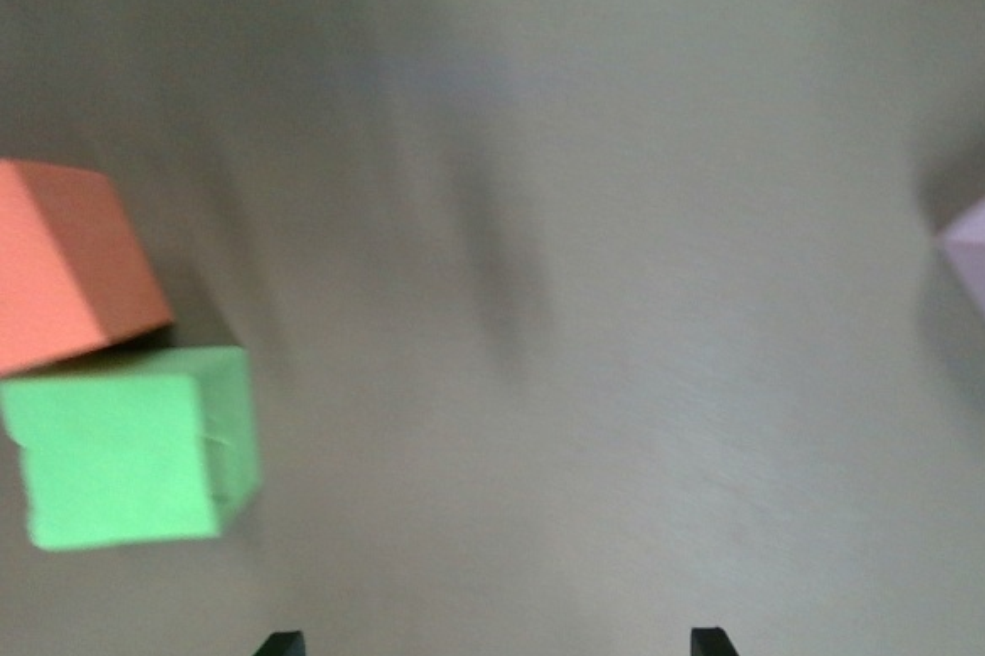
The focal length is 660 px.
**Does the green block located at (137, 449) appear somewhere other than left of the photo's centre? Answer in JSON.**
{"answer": "no"}

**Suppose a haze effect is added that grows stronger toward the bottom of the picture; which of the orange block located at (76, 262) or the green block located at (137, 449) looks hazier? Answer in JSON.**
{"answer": "the green block"}

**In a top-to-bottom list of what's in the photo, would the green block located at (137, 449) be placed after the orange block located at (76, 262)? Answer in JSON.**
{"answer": "yes"}

